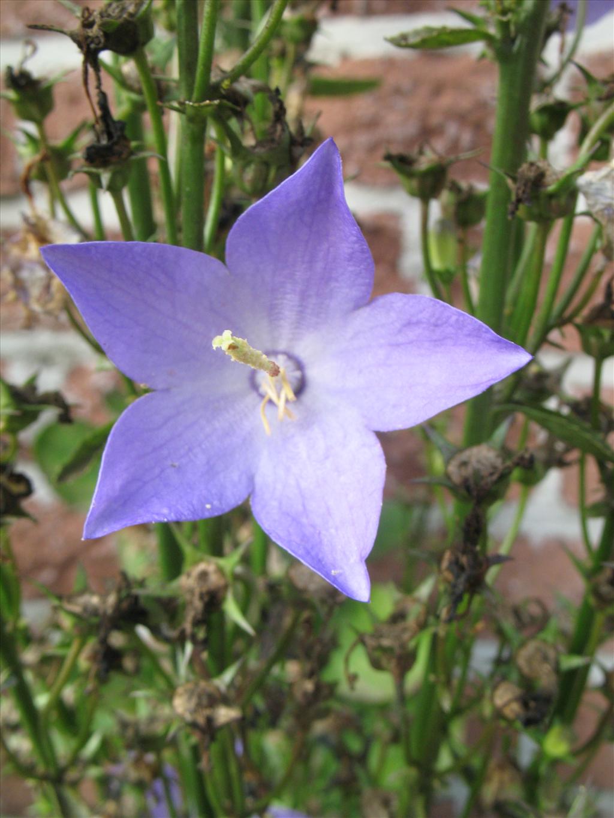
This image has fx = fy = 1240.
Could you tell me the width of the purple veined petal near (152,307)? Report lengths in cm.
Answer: roughly 1.3 cm
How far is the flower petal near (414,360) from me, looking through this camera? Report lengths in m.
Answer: roughly 0.116 m
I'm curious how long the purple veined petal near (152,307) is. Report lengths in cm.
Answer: roughly 2.1 cm
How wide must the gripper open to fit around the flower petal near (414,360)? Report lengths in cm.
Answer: roughly 1.2 cm
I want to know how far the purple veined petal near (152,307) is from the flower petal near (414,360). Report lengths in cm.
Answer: roughly 2.5 cm
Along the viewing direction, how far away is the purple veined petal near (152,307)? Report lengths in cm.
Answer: roughly 11.8 cm
